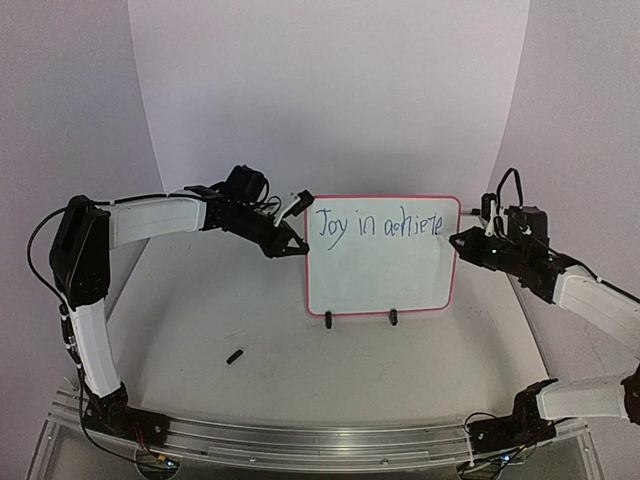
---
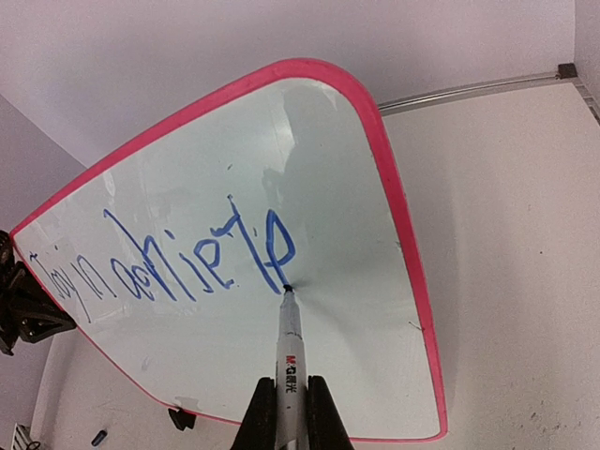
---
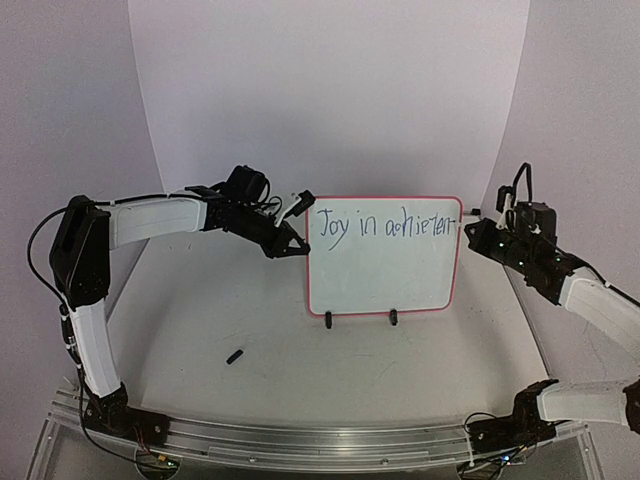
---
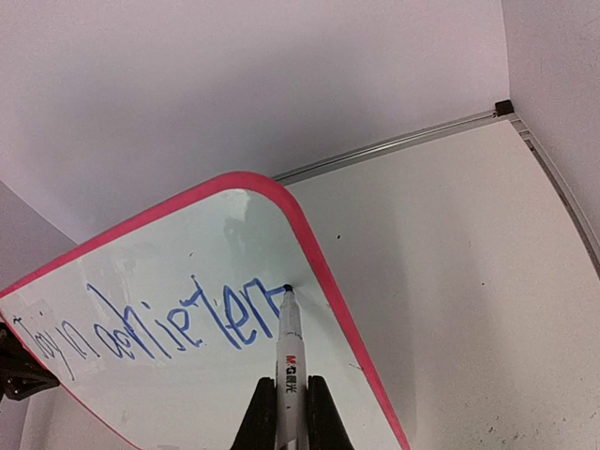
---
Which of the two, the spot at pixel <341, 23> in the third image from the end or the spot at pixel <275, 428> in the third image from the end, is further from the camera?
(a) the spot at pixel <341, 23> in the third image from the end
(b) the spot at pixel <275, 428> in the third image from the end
a
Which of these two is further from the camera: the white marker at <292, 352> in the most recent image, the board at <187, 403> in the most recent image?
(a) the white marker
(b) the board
b
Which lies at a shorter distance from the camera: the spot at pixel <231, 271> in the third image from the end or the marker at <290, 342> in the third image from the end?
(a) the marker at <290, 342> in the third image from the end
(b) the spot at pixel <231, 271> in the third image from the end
a
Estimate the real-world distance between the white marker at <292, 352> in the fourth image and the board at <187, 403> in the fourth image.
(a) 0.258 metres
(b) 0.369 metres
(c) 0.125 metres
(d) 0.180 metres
d
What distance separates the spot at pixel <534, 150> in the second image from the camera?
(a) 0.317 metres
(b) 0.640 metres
a
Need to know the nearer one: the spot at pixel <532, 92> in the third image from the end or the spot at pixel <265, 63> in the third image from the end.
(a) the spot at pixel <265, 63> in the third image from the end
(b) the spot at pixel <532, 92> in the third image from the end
b
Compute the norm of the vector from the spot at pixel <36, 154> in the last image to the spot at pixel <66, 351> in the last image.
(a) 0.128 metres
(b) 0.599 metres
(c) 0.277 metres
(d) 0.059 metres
b
